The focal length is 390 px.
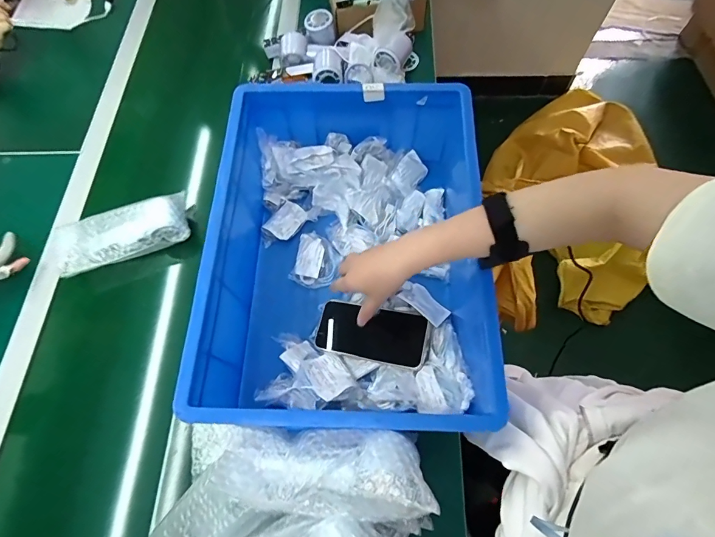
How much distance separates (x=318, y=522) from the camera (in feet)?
1.188

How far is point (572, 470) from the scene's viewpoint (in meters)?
0.364

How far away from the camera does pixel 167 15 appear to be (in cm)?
110.3

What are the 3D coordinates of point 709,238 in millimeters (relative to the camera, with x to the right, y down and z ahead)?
(218, -19, 241)

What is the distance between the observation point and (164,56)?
111.9 centimetres

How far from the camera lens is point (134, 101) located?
1032mm

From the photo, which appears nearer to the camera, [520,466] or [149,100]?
[520,466]

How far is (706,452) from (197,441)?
0.496 metres

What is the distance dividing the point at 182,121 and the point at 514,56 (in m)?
1.252

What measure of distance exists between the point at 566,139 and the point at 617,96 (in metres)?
0.583

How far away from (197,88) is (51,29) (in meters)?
0.362

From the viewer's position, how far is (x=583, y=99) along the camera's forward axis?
5.353 feet

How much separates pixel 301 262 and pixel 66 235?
0.385m

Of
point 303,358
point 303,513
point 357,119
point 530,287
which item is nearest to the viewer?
point 303,513

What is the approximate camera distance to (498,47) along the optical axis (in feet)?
4.801

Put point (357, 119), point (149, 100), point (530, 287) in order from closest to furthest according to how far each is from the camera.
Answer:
1. point (357, 119)
2. point (530, 287)
3. point (149, 100)

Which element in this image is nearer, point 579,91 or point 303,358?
point 303,358

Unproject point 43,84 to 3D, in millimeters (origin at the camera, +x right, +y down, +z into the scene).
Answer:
(-719, -421, 891)

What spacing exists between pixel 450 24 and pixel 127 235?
128.2cm

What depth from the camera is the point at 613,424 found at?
372 millimetres

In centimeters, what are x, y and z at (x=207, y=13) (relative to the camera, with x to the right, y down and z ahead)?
(-44.1, -74.8, 114.1)

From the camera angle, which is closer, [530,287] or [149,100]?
[530,287]

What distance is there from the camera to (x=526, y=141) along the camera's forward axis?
150.7cm
